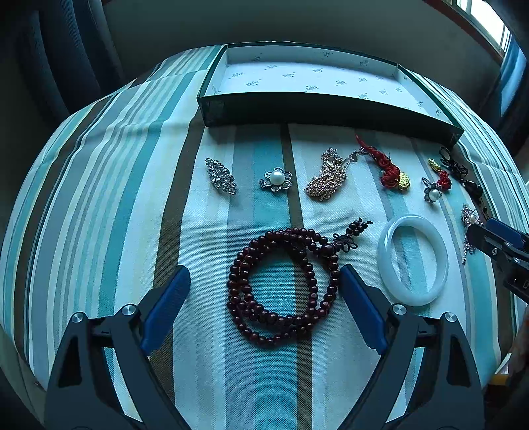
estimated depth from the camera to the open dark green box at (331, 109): 6.5 in
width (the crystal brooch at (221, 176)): 0.6 in
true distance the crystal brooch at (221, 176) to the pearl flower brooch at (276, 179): 1.6 in
